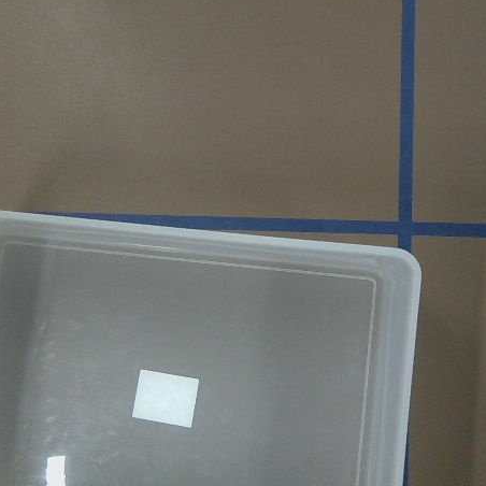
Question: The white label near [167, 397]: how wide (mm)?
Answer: Best guess: 44 millimeters.

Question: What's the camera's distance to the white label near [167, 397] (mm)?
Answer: Looks like 370 millimeters.

